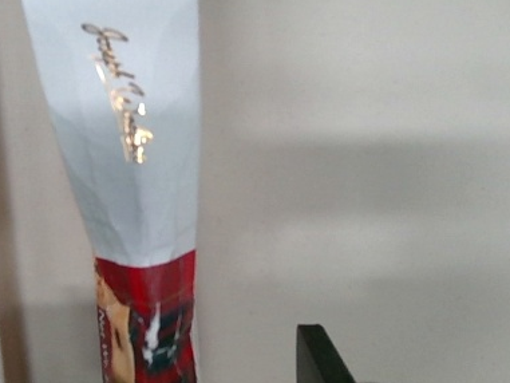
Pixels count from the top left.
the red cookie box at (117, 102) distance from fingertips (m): 0.086
